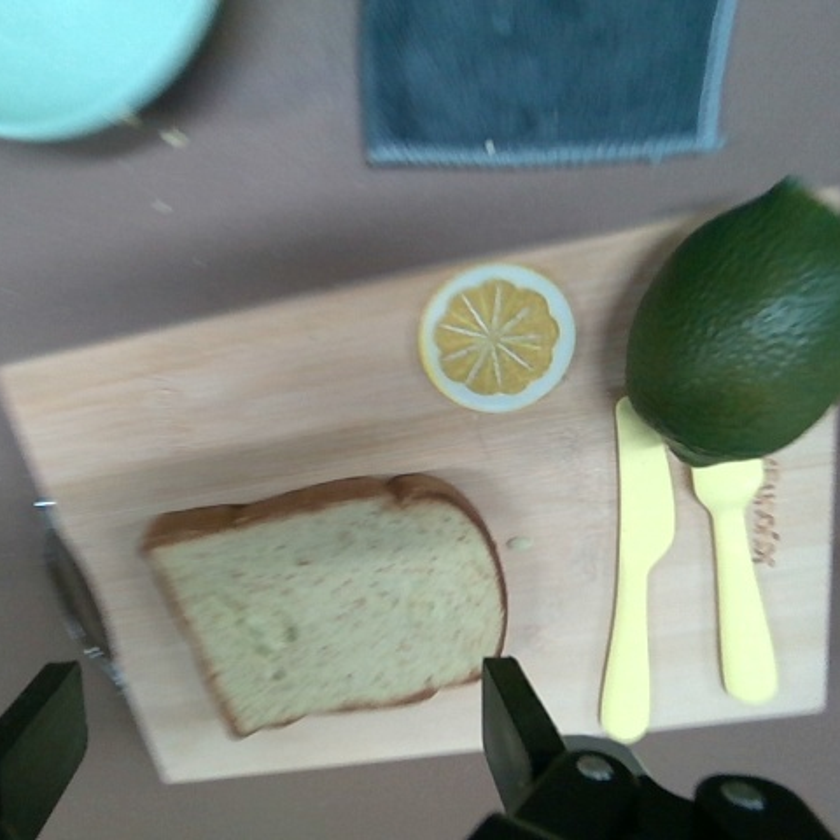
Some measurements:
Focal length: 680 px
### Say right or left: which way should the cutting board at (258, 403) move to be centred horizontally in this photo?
right

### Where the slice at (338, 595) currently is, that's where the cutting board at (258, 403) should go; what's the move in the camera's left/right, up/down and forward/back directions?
3.3 centimeters to the right / 8.2 centimeters down / 1.2 centimeters forward

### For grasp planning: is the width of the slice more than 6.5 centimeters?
yes

